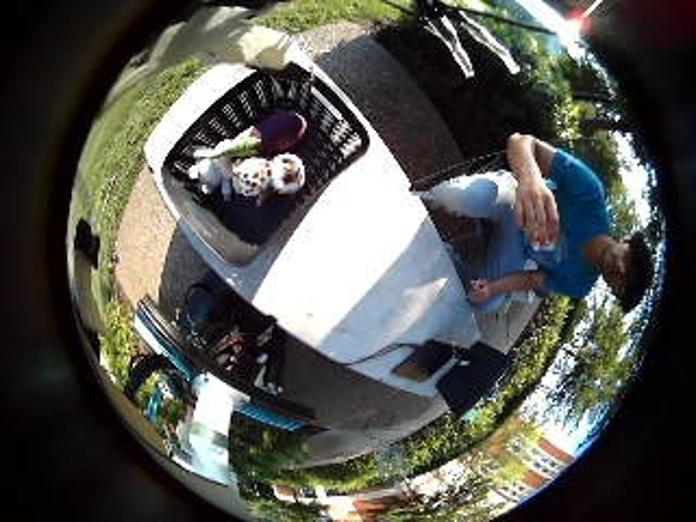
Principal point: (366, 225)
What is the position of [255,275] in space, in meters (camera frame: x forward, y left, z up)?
(0.389, 0.291, -0.092)

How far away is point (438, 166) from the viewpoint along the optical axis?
1.052m

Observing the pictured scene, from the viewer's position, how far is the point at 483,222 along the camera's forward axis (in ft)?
2.225

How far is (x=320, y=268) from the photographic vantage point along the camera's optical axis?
1.441 feet

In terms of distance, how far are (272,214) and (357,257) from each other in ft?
0.838

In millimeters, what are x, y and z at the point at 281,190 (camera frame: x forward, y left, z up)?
(315, 172, 106)

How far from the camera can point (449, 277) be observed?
60.7cm

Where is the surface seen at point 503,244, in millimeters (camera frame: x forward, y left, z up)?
(575, -613, -16)

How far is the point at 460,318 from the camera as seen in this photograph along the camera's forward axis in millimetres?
703

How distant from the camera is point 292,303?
436mm

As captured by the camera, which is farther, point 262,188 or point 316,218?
point 316,218

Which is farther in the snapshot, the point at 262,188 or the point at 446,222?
the point at 446,222

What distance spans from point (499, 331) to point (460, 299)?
7.617ft

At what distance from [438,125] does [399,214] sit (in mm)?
1035

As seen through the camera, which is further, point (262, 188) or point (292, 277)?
point (292, 277)

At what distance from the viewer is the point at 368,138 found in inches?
10.72

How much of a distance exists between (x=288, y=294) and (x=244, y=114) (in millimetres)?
485

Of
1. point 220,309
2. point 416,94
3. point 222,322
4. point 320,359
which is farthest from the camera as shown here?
point 320,359

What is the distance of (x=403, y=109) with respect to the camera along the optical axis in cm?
89.3

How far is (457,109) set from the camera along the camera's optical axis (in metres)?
0.914

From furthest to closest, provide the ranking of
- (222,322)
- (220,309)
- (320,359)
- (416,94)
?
1. (320,359)
2. (416,94)
3. (222,322)
4. (220,309)

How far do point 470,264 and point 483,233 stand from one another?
0.208 m

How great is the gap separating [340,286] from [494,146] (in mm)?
1407
